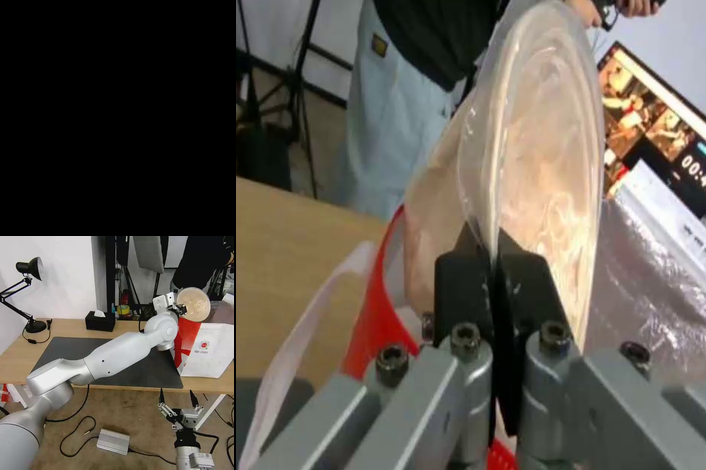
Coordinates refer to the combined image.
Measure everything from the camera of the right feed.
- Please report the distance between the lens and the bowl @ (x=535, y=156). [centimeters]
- 18.1 cm
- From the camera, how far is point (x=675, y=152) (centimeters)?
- 124.5 cm
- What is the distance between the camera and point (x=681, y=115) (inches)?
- 49.8 in
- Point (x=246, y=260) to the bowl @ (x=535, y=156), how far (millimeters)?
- 413 mm
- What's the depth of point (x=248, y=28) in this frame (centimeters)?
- 228.5 cm
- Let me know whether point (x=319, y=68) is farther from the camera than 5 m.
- No
